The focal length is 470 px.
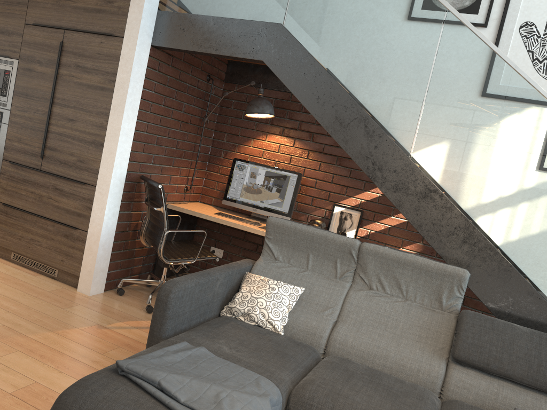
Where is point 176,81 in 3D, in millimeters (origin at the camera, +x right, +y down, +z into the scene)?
(-831, -1055, 4061)

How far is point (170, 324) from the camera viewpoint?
2.34 m

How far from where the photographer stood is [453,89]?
2.88 meters

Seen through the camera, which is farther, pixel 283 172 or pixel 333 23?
pixel 283 172

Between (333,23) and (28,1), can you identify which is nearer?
(333,23)

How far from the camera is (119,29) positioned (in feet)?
11.7

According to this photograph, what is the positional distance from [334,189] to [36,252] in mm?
2613

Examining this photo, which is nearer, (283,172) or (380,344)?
(380,344)

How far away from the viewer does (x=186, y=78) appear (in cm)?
417

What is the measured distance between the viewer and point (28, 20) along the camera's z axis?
12.9 feet

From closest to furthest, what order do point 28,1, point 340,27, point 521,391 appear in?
1. point 521,391
2. point 340,27
3. point 28,1

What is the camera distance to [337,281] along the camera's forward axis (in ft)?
9.75

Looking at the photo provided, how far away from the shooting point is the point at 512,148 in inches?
109

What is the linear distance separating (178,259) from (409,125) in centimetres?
198

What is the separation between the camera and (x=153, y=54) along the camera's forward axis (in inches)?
146

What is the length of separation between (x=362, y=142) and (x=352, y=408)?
1658 millimetres

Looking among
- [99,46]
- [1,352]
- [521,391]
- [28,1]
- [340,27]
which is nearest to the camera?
[521,391]

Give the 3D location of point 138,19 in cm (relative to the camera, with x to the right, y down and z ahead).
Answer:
(-100, -138, 351)

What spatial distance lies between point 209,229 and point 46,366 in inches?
96.4

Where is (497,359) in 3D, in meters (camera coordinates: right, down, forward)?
(1.15, 0.79, 2.43)

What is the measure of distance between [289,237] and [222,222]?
1.15 m

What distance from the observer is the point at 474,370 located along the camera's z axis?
8.18ft

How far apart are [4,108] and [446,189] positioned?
3635mm
